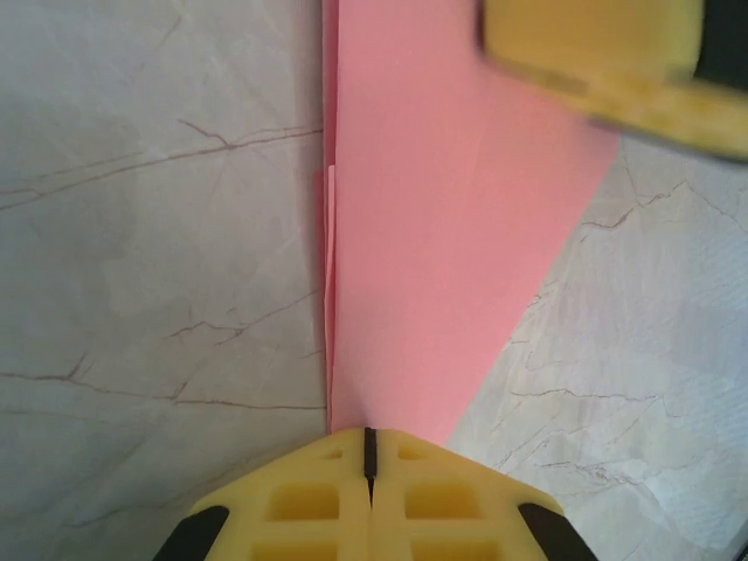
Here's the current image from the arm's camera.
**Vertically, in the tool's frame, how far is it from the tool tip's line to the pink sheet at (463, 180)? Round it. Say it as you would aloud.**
up five centimetres

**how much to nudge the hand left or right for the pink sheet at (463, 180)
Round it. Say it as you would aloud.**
right two centimetres

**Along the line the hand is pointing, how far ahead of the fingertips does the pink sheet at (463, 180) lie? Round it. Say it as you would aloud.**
three centimetres

